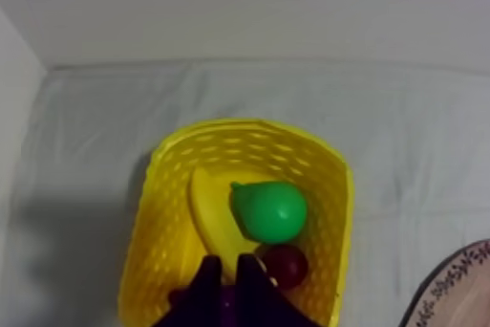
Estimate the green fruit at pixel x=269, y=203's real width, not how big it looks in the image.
My estimate is 77 millimetres.

